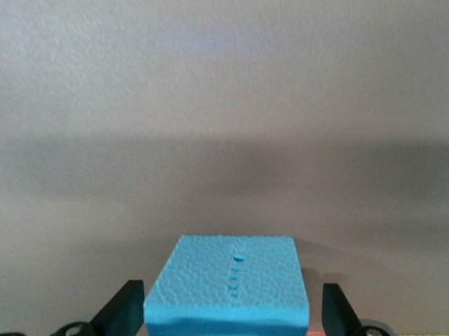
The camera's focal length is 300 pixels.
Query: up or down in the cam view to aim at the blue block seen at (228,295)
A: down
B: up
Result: B
